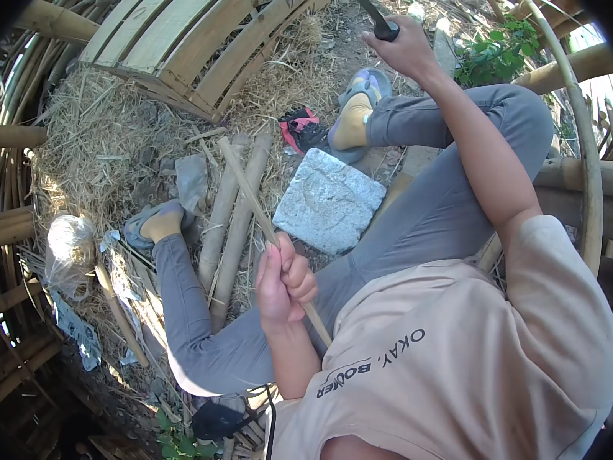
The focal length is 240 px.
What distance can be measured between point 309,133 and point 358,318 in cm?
43.8

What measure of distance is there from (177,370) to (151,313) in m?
0.307

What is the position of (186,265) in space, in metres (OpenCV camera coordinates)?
(-0.302, 0.088, 0.537)

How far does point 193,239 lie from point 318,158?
444 mm

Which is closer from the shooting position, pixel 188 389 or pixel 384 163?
pixel 188 389

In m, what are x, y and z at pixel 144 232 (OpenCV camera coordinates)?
(-0.470, 0.004, 0.566)

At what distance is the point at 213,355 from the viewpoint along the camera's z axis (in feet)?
1.284

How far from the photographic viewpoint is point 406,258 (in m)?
0.350

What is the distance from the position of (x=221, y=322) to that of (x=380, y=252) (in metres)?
0.468

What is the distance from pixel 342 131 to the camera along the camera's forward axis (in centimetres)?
49.4

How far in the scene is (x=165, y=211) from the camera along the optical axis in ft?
1.865

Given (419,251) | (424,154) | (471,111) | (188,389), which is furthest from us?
(424,154)

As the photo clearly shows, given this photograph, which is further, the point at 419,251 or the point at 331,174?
the point at 331,174

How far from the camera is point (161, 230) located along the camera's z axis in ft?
1.814

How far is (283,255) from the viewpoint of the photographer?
269 mm

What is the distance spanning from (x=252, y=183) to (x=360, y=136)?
28.4cm

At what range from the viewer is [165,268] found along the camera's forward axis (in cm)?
51.4

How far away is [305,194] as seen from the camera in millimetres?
507

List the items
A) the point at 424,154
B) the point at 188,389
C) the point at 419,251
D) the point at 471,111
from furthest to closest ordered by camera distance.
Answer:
the point at 424,154, the point at 188,389, the point at 419,251, the point at 471,111

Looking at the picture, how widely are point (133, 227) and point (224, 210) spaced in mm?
319

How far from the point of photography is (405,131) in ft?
1.304

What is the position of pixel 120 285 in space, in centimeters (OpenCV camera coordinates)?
(-64.5, 18.7, 61.1)

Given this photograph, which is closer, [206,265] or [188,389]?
[188,389]
